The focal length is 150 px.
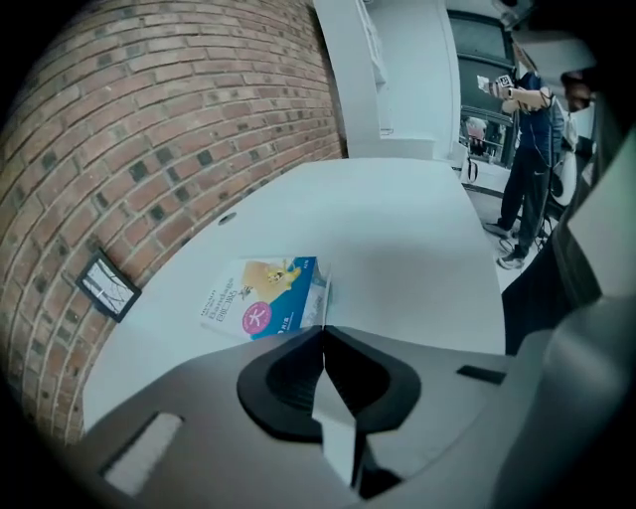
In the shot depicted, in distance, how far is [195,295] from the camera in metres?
0.199

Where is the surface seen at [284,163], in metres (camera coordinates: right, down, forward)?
(-0.161, -0.410, 0.613)

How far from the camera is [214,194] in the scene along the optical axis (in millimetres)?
396

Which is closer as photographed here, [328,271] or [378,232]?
[328,271]

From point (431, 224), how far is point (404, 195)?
10.7cm

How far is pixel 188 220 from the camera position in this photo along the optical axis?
1.137 feet

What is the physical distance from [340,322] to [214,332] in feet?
0.504

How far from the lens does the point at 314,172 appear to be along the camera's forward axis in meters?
0.510

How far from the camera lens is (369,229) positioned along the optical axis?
22.4cm

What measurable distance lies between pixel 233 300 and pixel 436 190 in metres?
0.432

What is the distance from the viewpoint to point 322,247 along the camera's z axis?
21.7cm

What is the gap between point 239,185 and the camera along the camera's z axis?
1.526 feet

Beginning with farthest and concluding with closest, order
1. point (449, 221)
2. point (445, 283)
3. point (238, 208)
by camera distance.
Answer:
1. point (238, 208)
2. point (449, 221)
3. point (445, 283)

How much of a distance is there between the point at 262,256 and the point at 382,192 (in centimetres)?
27.7

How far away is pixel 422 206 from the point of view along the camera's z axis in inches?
9.46

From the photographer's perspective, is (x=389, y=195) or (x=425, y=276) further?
(x=389, y=195)

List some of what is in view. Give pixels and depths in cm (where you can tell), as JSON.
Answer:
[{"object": "brick wall", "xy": [149, 130]}, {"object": "person", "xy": [524, 149]}, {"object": "small black framed plate", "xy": [106, 287]}, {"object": "flat blue-and-white box", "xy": [261, 297], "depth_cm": 14.9}]

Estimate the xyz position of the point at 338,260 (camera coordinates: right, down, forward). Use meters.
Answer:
(0.024, 0.010, 0.192)
